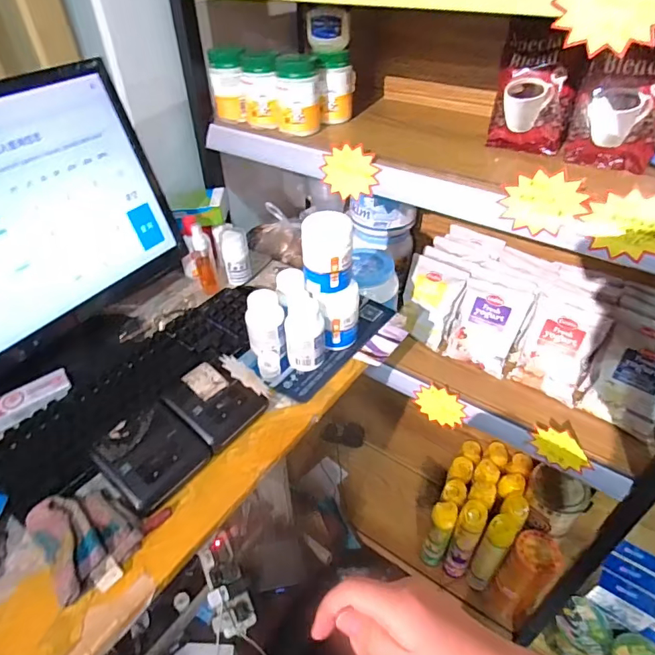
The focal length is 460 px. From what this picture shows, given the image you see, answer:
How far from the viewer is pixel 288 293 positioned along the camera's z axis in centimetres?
67.8

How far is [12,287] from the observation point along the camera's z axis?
0.588 metres

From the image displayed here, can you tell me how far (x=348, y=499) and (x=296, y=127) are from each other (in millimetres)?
1126

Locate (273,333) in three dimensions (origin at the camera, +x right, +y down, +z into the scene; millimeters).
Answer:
(-77, 9, 653)

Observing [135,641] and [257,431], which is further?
[135,641]

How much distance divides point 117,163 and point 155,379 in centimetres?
32.6

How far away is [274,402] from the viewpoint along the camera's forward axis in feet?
2.105

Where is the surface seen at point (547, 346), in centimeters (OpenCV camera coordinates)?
(39.2, 3.4, 82.0)

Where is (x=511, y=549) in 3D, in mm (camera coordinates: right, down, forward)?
(437, 529, 1092)

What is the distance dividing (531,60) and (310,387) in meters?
0.552

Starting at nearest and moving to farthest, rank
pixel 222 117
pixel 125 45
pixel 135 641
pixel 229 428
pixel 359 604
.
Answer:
pixel 359 604, pixel 229 428, pixel 125 45, pixel 222 117, pixel 135 641

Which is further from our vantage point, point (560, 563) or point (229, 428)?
point (560, 563)

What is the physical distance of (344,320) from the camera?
0.668m

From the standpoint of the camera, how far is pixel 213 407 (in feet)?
1.892

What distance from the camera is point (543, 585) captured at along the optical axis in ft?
3.533

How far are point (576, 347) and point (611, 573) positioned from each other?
670mm

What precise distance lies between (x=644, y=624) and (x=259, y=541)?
904 millimetres

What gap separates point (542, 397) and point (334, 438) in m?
0.901

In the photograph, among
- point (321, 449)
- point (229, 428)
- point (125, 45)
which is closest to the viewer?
point (229, 428)

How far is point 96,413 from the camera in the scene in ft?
1.996

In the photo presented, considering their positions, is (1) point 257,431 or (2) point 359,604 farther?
(1) point 257,431

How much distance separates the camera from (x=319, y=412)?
635 millimetres

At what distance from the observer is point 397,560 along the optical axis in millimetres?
1323
